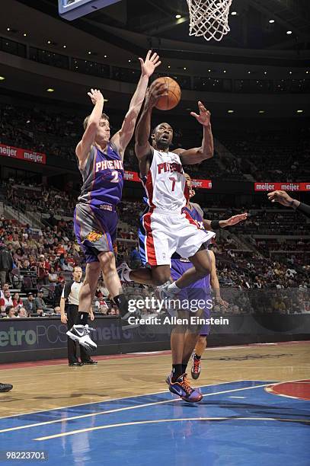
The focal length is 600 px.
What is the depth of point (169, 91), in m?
5.848
